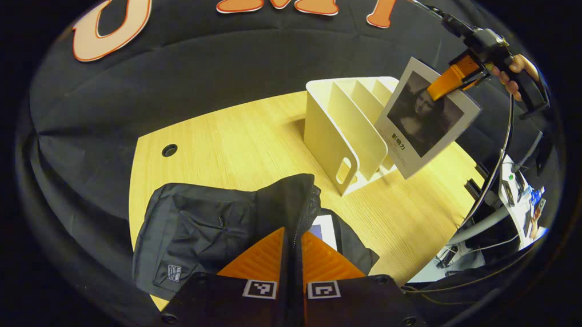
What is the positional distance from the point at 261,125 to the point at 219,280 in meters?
0.52

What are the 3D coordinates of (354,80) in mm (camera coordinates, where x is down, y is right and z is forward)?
(-253, 172, 427)

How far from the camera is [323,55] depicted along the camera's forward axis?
52.6 cm

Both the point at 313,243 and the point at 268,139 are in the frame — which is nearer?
the point at 313,243

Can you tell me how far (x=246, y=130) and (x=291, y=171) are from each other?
0.21m

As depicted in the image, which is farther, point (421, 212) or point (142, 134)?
point (142, 134)

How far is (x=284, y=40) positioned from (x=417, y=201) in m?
0.65

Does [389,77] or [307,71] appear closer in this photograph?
[389,77]

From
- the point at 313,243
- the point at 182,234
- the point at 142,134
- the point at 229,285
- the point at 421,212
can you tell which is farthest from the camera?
the point at 142,134

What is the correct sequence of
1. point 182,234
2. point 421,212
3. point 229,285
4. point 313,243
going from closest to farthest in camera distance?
point 229,285 < point 313,243 < point 182,234 < point 421,212

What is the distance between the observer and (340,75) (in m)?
0.65

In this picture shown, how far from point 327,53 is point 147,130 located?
709 mm

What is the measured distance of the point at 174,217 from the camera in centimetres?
29.0

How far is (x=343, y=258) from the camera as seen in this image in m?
0.10

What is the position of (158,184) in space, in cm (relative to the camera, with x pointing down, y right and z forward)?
(6.4, -35.3, 39.1)

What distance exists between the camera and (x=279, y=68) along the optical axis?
1.730 feet

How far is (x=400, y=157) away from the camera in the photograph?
329mm

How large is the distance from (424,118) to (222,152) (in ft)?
1.58

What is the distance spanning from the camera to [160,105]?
0.44 m

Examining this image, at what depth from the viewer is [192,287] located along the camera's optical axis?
55 mm

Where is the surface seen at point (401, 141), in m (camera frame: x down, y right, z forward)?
(-0.050, 0.224, 0.319)

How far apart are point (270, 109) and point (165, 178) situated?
41.7cm

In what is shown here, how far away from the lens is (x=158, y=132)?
20.12 inches
